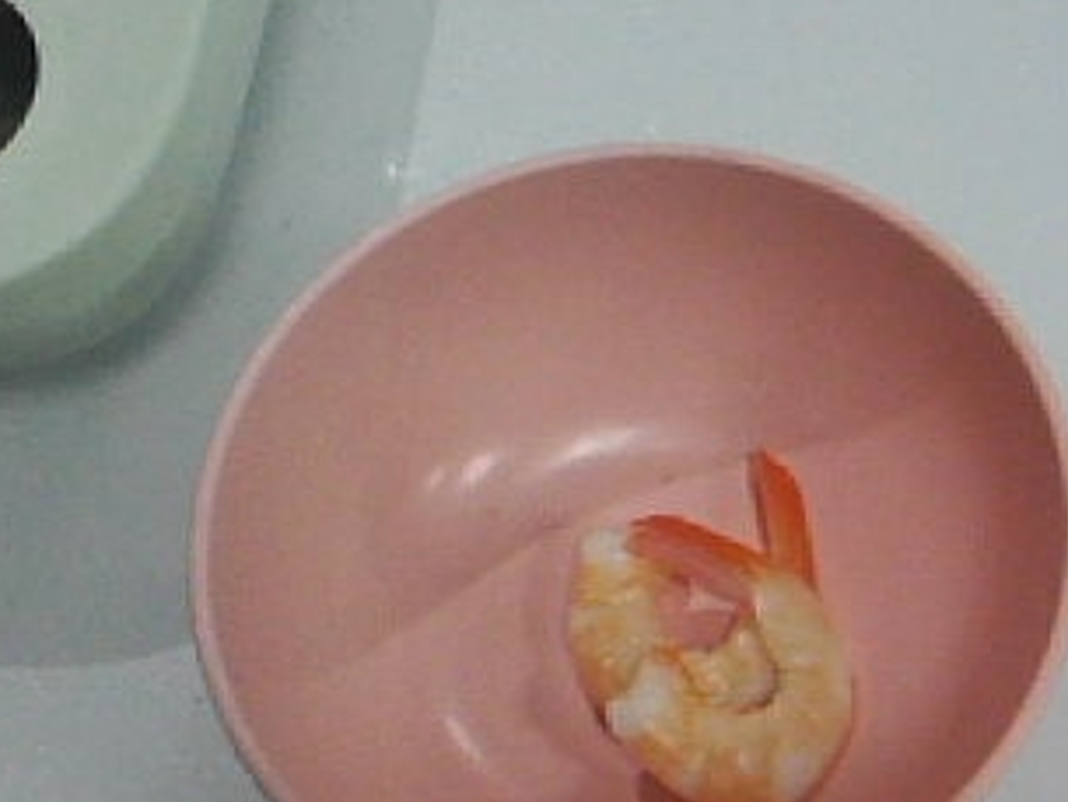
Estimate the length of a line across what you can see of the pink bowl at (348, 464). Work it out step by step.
Real span ≈ 13.4 cm
Opposite edges: (234, 403), (1049, 682)
Apparent span = √((1049 − 234)² + (682 − 403)²) = 861 px
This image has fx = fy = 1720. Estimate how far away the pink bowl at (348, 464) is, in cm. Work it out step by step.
Distance = focal length × real span / apparent span = 1720 × 13.4 / 861 = 26.8 cm
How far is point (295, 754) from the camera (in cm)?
25.7
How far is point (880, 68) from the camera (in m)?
0.374
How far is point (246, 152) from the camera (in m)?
0.368
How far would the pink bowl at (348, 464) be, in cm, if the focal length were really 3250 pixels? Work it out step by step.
Distance = focal length × real span / apparent span = 3250 × 13.4 / 861 = 50.6 cm
